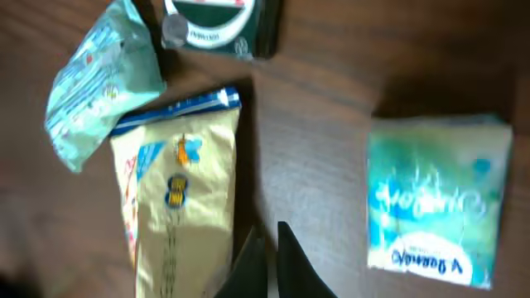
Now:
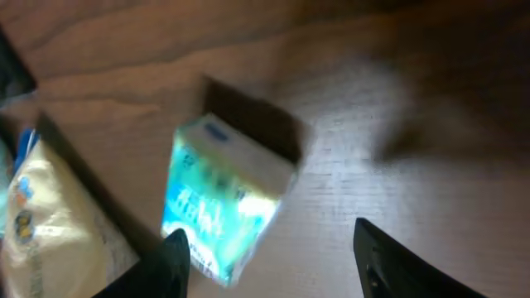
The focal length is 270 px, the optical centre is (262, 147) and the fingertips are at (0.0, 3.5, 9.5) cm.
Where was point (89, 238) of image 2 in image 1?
[229, 233]
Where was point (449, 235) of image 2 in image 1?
out of view
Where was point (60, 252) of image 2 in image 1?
[199, 236]
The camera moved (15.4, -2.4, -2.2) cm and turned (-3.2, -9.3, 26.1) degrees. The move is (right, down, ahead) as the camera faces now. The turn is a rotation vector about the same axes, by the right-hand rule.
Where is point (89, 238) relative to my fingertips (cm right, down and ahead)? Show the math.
Match in image 1: (229, 233)
Lens distortion: small
Corrected for the turn = (229, 233) rotated by (3.2, 9.3, -26.1) degrees = (309, 213)
Disparity in x = 309 - 89 = 220 px
Pixels from centre = 309 - 262 = 47 px
Depth = (focal length * move right - pixels from centre * move ahead) / disparity = (270 * 15.4 - 47 * (-2.2)) / 220 = (4158 - (-103.4)) / 220 = 4261.4 / 220 = 19.4 cm
Right of the camera: about -12.6 cm
Down from the camera: about 6.6 cm
Offset = (right, down, depth) - fingertips = (-12.6, 6.6, 19.4) - (0.0, 3.5, 9.5) = (-12.6, 3.1, 9.9) cm
Would the fingertips close on that exact spot? no
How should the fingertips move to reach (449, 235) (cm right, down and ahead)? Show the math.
Match in image 1: out of view, so can't triangulate
Estimated depth: about 11.0 cm
Right of the camera = (x - centre x) * depth / focal length = (449 - 262) * 11.0 / 270 = 7.6 cm
Down from the camera = (y - centre y) * depth / focal length = (235 - 147) * 11.0 / 270 = 3.6 cm
Offset = (right, down, depth) - fingertips = (7.6, 3.6, 11.0) - (0.0, 3.5, 9.5) = (7.6, 0.1, 1.5) cm
Would the fingertips close on that exact spot? no
